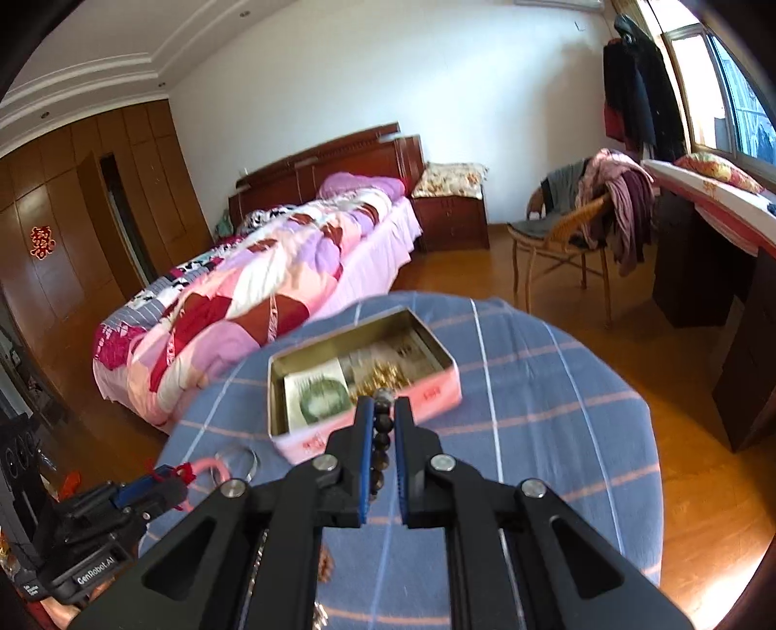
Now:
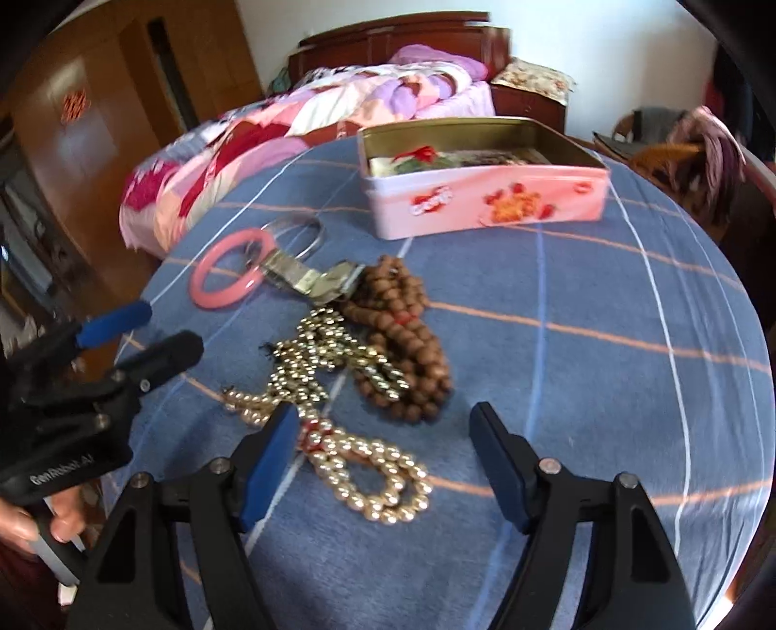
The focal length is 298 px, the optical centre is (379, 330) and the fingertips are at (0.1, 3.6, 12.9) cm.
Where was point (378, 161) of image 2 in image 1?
[289, 380]
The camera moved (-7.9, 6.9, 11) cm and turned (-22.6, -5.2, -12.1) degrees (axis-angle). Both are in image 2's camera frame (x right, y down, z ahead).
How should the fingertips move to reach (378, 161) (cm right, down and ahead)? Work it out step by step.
Match in image 1: (289, 380)
Lens distortion: too large to triangulate
Depth ≈ 27.6 cm
Right of the camera ≈ -0.1 cm
Down from the camera ≈ -17.7 cm
Offset = (right, down, depth) - fingertips = (-0.1, -17.7, 27.6) - (0.1, 3.6, 12.9) = (-0.2, -21.3, 14.7) cm
Between the fingers? no
